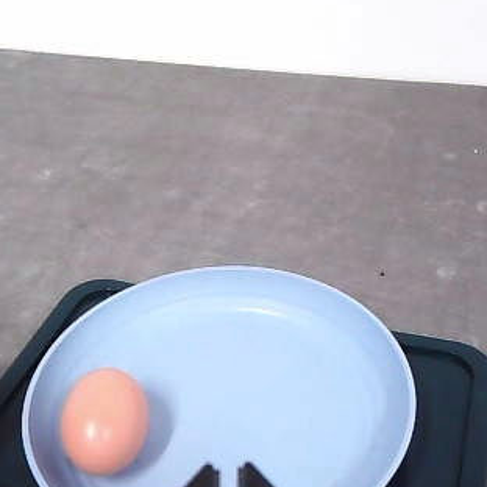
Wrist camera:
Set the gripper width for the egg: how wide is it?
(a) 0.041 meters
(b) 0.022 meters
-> a
